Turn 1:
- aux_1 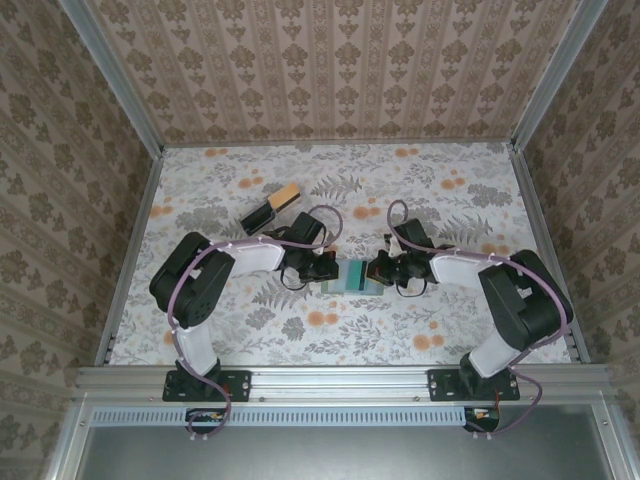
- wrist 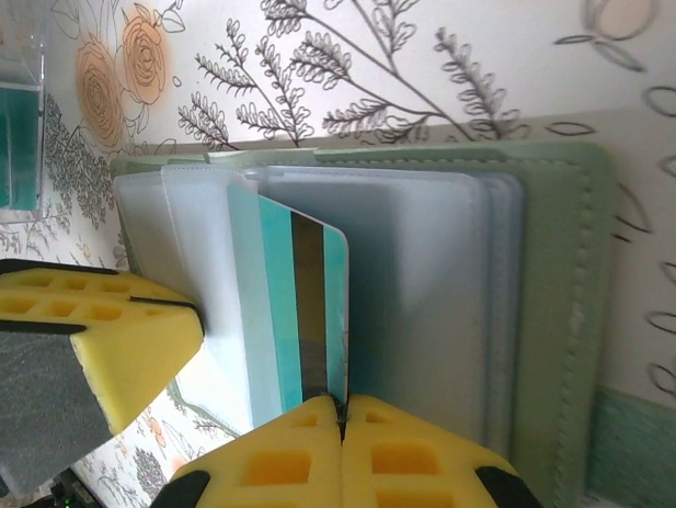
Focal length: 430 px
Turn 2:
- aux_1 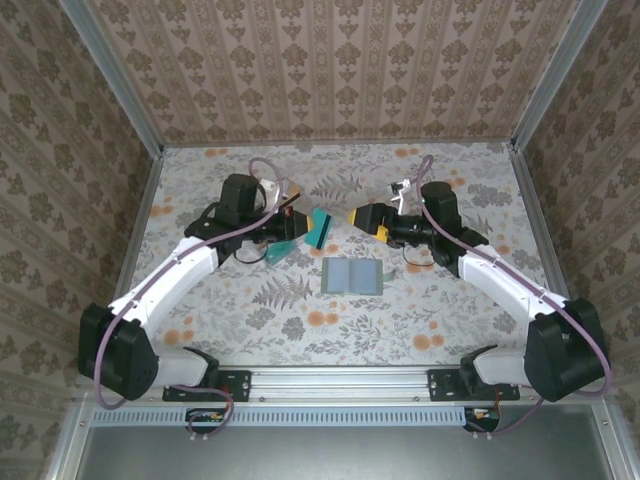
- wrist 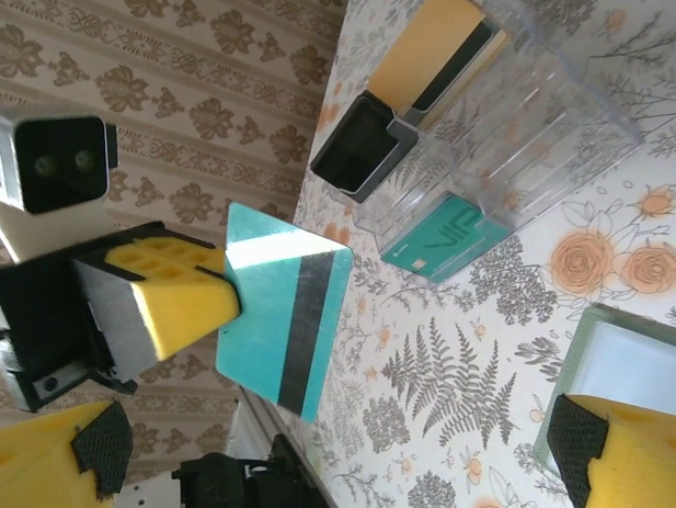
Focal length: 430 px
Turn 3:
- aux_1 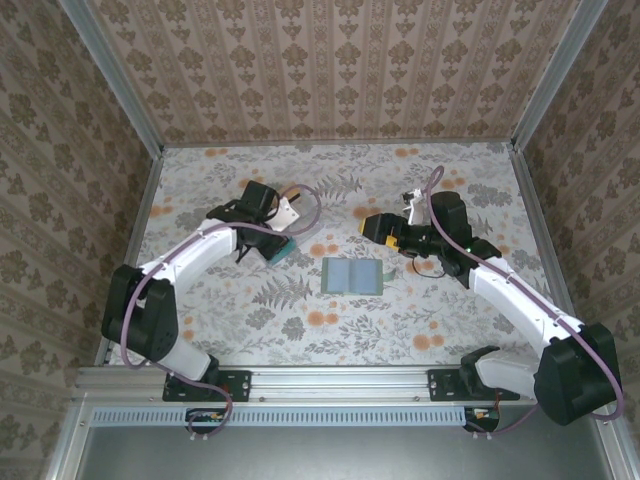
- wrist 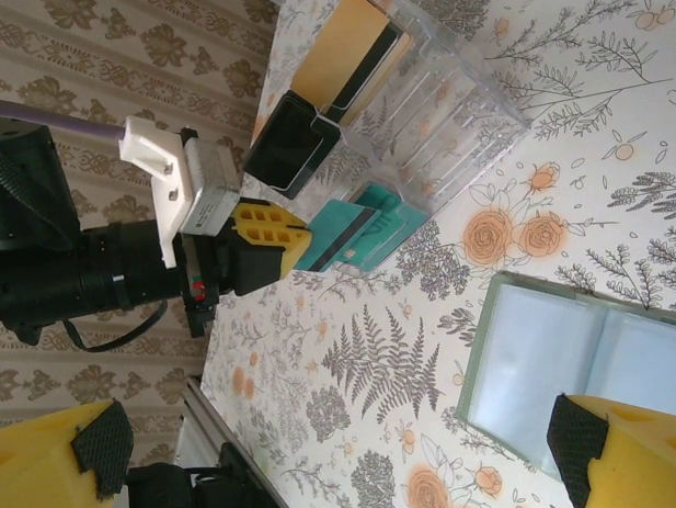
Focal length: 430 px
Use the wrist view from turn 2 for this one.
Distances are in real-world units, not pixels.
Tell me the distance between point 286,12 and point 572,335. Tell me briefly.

roughly 682 mm

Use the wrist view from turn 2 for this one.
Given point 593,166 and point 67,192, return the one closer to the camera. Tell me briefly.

Looks like point 67,192.

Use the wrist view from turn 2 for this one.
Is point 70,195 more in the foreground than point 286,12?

Yes

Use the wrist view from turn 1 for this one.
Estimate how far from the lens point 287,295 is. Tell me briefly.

Somewhere near 102 mm.

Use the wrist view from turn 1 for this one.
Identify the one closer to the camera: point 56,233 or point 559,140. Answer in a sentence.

Point 559,140 is in front.

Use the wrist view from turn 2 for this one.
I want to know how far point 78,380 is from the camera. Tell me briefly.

Approximately 200 mm.

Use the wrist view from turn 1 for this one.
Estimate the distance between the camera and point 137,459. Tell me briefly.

267 mm, roughly.

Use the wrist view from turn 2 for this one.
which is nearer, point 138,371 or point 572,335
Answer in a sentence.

The closer one is point 138,371.

